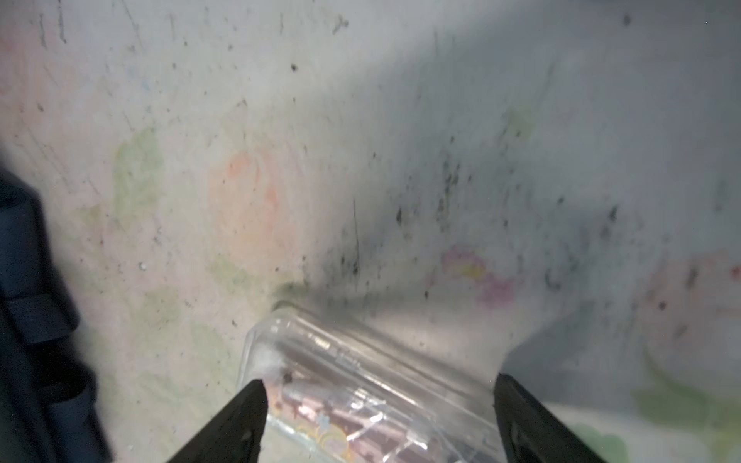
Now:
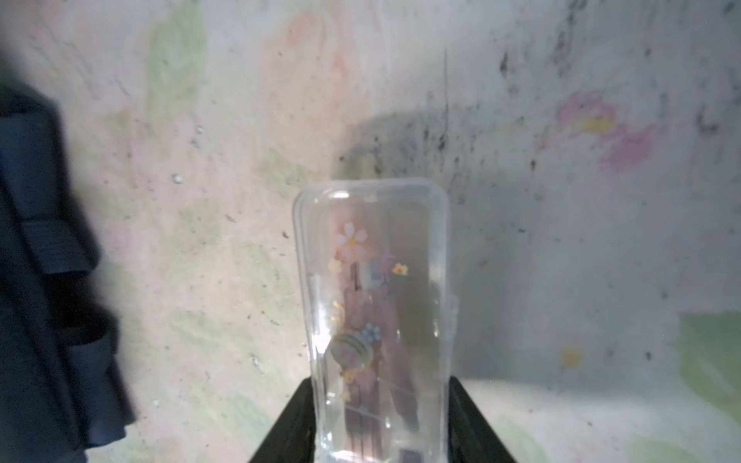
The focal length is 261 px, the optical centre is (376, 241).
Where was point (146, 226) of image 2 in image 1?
[117, 301]
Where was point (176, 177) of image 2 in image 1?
[142, 265]
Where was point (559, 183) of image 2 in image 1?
[447, 312]
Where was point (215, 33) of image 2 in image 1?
[170, 157]
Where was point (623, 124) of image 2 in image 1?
[491, 274]
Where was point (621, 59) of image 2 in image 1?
[486, 226]
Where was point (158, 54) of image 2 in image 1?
[124, 166]
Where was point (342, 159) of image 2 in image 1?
[277, 270]
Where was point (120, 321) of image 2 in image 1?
[98, 377]
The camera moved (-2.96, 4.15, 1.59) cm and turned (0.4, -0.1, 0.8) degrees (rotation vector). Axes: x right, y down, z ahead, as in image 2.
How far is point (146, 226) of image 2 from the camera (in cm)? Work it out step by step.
In image 1: (117, 301)
Lens distortion: small
With the camera's turn undone = (117, 301) rotated by (-0.4, 0.1, -0.8) degrees = (118, 306)
Disparity in y = 306 - 226 = 80 px
Pixels from centre = 306 - 241 = 65 px
Depth = (focal length · move down - pixels from centre · move ahead) / disparity = (261 · 4.15 - 65 · 1.59) / 80 = (1083.15 - 103.35) / 80 = 979.8 / 80 = 12.2 cm
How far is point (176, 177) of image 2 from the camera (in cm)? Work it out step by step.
In image 1: (142, 265)
Lens distortion: small
With the camera's turn undone = (142, 265) rotated by (-0.4, 0.1, -0.8) degrees = (143, 270)
Disparity in y = 270 - 177 = 93 px
Pixels from centre = 270 - 241 = 29 px
Depth = (focal length · move down - pixels from centre · move ahead) / disparity = (261 · 4.15 - 29 · 1.59) / 93 = (1083.15 - 46.11) / 93 = 1037.04 / 93 = 11.2 cm
